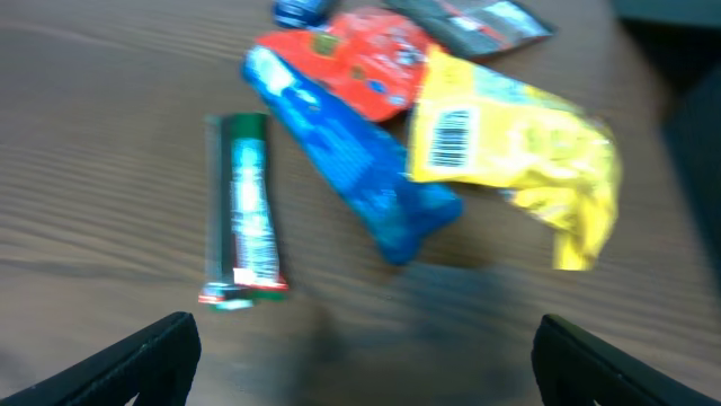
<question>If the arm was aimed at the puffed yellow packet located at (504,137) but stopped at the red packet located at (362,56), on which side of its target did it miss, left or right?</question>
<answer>left</answer>
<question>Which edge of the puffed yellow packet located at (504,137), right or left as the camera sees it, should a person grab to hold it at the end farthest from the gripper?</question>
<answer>right</answer>
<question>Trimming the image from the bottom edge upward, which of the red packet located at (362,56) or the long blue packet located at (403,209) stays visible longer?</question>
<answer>the red packet</answer>
